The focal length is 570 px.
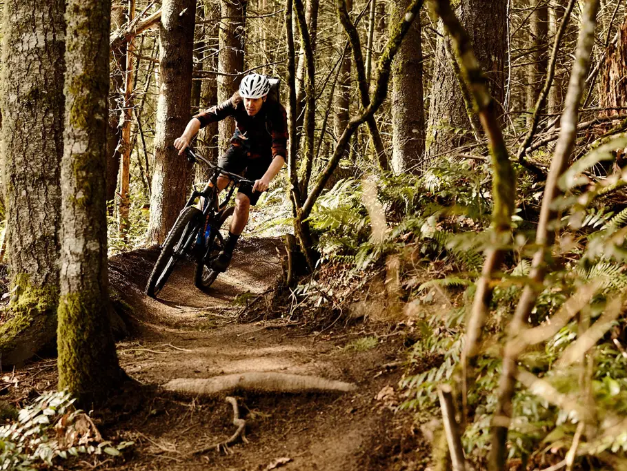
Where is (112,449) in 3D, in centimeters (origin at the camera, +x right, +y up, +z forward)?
(-136, -144, 383)

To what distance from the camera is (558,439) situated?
252cm

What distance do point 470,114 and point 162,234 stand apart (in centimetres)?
589

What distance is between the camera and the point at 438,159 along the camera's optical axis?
6.25m

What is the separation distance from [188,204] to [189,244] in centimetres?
52

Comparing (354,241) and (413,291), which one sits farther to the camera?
(354,241)

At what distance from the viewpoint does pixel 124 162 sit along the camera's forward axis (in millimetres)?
13620

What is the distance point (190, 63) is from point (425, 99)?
8912 mm

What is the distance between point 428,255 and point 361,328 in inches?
36.3

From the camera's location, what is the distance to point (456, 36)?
206 cm

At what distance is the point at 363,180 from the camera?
6641 mm

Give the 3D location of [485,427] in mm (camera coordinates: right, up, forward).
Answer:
(831, -923, 2772)

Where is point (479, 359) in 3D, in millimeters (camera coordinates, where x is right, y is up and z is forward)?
(978, -729, 3384)

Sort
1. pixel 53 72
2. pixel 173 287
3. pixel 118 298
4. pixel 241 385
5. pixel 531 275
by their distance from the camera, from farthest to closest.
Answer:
1. pixel 173 287
2. pixel 118 298
3. pixel 53 72
4. pixel 241 385
5. pixel 531 275

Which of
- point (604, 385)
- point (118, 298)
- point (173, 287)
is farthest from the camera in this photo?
point (173, 287)

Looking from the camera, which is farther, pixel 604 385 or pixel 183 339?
pixel 183 339

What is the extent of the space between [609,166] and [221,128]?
434 inches

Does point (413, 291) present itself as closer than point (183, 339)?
Yes

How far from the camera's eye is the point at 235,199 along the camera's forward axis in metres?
7.69

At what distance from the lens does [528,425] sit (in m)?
2.55

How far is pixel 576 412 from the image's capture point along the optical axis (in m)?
2.45

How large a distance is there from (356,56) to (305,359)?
9.93ft

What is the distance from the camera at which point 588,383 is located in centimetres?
232
